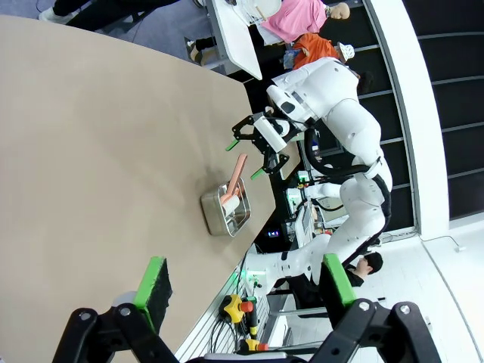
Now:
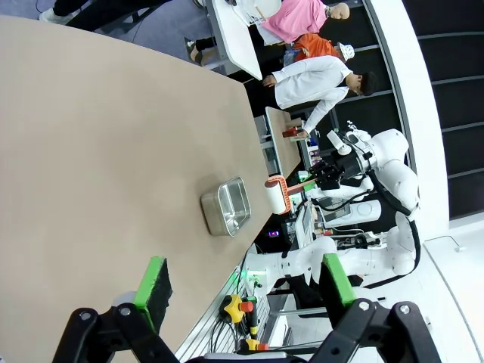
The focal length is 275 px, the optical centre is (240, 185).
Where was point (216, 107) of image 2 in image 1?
[216, 106]
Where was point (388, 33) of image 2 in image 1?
[387, 33]
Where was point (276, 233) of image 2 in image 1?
[276, 233]
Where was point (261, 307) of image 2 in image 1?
[261, 307]
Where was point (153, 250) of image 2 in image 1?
[153, 251]
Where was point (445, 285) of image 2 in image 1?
[444, 285]
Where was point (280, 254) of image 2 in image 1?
[279, 254]
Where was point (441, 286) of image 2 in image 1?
[441, 286]
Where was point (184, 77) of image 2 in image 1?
[183, 77]
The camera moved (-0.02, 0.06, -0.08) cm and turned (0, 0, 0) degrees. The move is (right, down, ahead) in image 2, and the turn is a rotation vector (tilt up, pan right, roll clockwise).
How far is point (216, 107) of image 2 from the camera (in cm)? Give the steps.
In image 1: (216, 106)
Lens distortion: small
Without the rotation = (216, 106) rotated by (0, 0, 0) degrees = (216, 106)
Disparity in y = 106 - 107 = -1 px, too small to triangulate
Depth ~ 84.5 cm
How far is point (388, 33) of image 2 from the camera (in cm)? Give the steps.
In image 1: (387, 33)
Lens distortion: too large to triangulate
Depth ~ 350.3 cm
